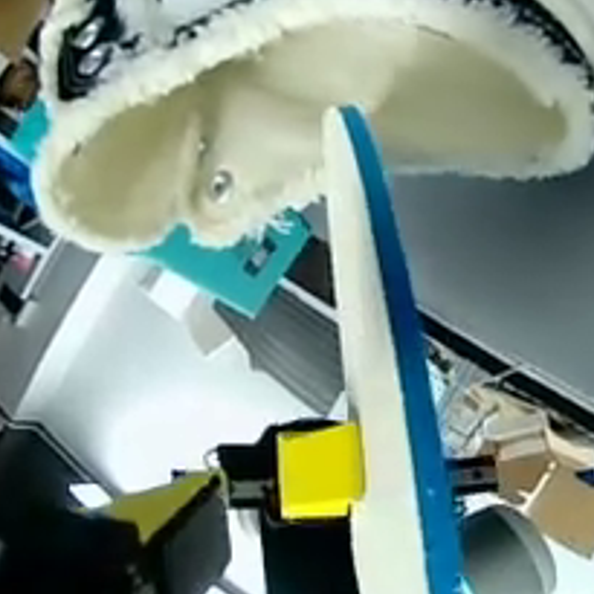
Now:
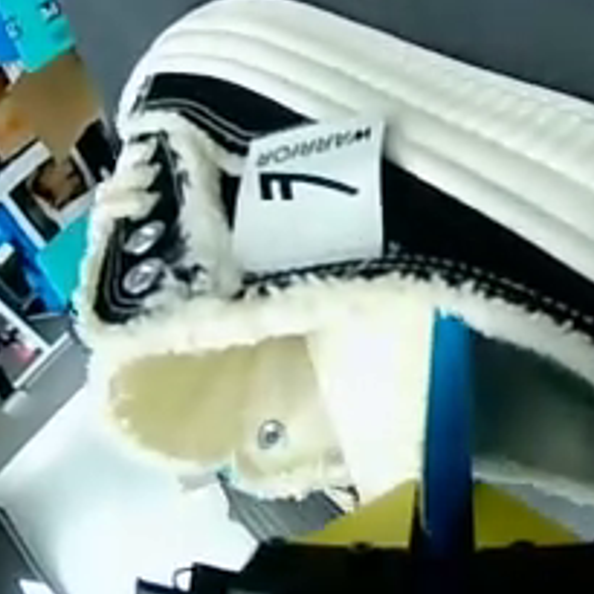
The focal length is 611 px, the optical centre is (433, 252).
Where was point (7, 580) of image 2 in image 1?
[58, 490]
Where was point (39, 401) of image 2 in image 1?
[49, 305]
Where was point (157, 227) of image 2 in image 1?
[99, 22]
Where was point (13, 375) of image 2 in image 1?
[18, 287]
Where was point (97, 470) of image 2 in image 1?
[120, 363]
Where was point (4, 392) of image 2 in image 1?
[14, 307]
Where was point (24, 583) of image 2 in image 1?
[74, 488]
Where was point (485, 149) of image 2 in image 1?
out of view
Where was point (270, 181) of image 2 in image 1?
out of view
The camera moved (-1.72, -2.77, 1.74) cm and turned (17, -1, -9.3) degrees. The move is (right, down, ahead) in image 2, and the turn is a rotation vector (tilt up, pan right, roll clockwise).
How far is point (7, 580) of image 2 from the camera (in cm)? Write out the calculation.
In image 1: (58, 490)
Lens distortion: too large to triangulate
Estimated depth ≈ 277.7 cm
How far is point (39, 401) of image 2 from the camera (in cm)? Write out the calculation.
In image 1: (49, 305)
Lens distortion: too large to triangulate
Estimated depth ≈ 337.9 cm
